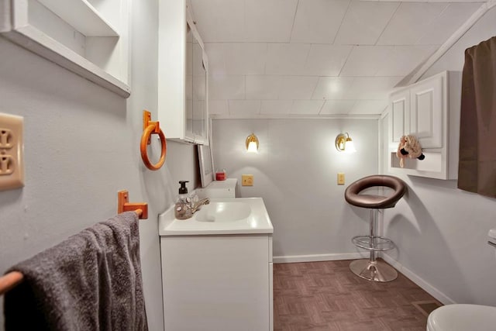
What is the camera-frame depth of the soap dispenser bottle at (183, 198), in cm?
131.4
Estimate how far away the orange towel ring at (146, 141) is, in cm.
90.5
